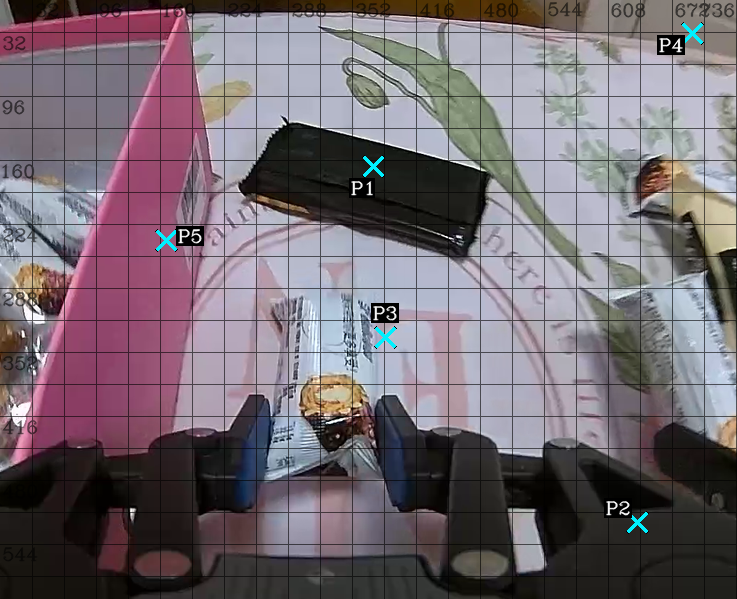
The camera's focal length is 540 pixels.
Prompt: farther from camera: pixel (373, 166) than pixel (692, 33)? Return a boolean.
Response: False

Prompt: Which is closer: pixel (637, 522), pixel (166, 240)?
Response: Pixel (637, 522)

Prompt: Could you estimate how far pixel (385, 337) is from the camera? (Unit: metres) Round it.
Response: 0.23m

